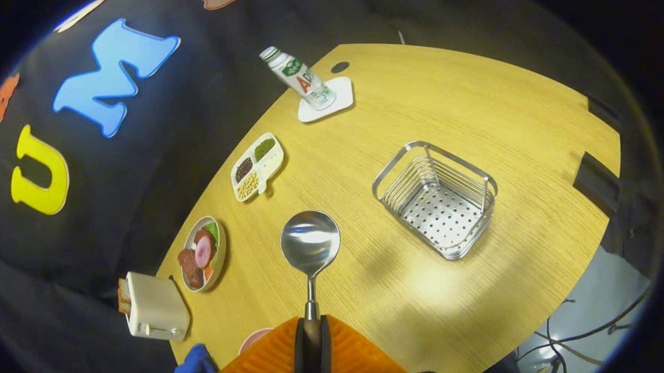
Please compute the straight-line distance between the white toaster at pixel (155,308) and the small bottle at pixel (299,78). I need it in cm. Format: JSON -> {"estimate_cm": 60.1}
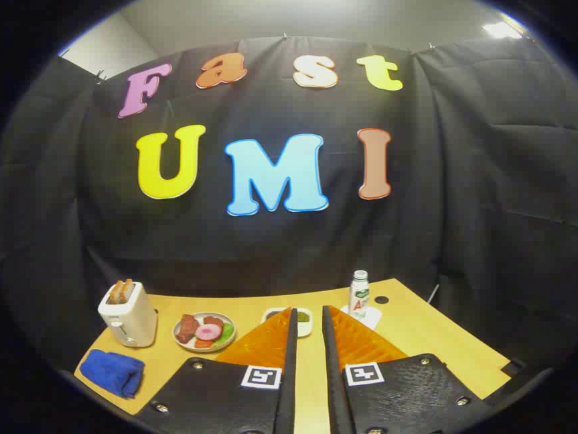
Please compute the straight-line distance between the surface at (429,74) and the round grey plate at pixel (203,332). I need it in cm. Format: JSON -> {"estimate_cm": 132.3}
